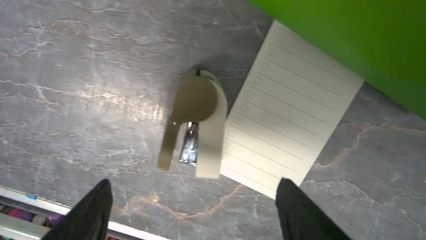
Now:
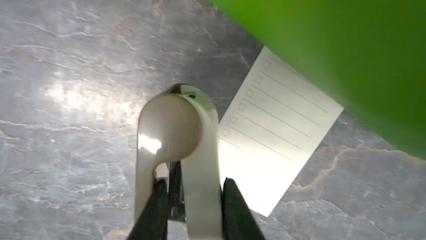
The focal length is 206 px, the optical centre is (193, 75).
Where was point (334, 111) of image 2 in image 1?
[355, 82]
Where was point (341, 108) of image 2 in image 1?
[362, 80]
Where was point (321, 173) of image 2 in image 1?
[342, 151]
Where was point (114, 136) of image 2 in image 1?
[138, 104]
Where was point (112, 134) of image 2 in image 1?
[135, 102]
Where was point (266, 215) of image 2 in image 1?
hidden
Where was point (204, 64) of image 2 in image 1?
[220, 37]
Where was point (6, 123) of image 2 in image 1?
[49, 90]
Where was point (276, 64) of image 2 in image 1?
[289, 37]
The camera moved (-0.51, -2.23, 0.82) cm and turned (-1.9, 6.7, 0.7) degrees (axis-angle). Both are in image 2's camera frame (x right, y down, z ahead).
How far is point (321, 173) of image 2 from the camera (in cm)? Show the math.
In image 1: (342, 151)
Lens distortion: small, but non-square pixels can throw off triangulation
Depth by eye ≈ 15.1 cm
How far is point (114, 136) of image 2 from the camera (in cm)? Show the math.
In image 1: (138, 104)
Lens distortion: small
Without the rotation = (138, 104) rotated by (1.9, -6.7, -0.7) degrees = (112, 99)
Parallax in y = 99 − 136 = -37 px
Pixels from centre = 99 − 75 = 24 px
Depth = (focal length × move down − pixels from centre × move ahead) / parallax = (206 × (-2.23) − 24 × 0.82) / (-37) = (-459.38 − 19.68) / (-37) = -479.06 / (-37) = 12.9 cm
